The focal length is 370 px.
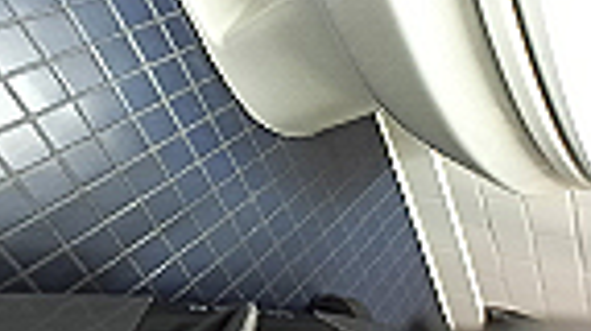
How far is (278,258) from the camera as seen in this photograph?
2.187 feet

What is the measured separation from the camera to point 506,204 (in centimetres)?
73.4

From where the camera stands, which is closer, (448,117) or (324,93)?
(448,117)

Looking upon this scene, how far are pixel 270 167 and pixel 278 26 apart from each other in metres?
0.250

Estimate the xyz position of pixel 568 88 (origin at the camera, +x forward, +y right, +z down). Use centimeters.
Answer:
(24.1, 17.8, -5.0)

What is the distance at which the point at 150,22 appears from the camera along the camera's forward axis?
536mm

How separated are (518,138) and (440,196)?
0.556m

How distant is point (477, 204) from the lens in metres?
0.779

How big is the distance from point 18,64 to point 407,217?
31.36 inches

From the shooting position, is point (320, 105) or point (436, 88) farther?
point (320, 105)

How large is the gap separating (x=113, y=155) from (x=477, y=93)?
0.446 m

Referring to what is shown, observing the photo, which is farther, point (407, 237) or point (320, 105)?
point (407, 237)

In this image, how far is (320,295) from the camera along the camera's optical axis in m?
0.726

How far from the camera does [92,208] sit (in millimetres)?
487

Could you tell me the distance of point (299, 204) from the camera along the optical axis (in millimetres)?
696

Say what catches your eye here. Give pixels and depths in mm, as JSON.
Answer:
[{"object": "toilet bowl", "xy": [369, 55], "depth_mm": 321}]

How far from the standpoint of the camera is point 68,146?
473 millimetres

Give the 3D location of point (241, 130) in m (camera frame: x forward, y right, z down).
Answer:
(0.621, -0.090, -0.058)
